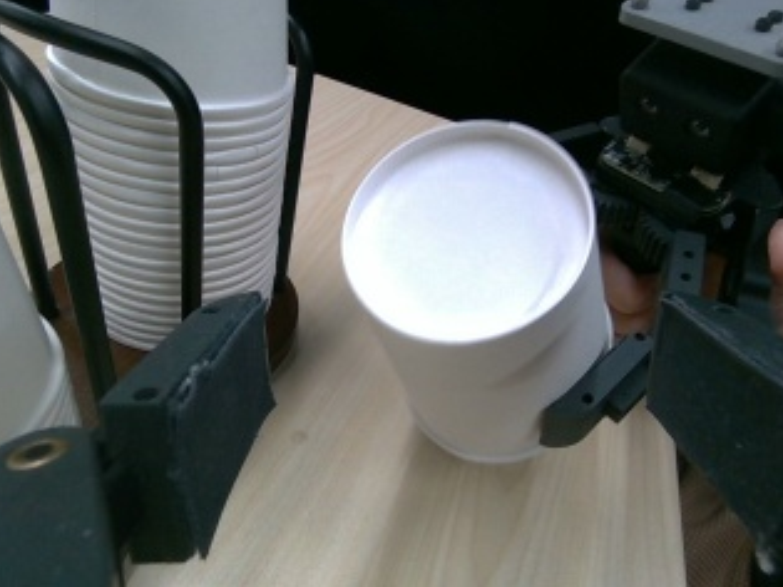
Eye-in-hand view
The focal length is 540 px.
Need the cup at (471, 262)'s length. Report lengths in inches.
2.9 inches
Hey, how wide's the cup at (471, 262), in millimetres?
48 millimetres
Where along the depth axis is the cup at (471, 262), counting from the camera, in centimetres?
11.2 centimetres
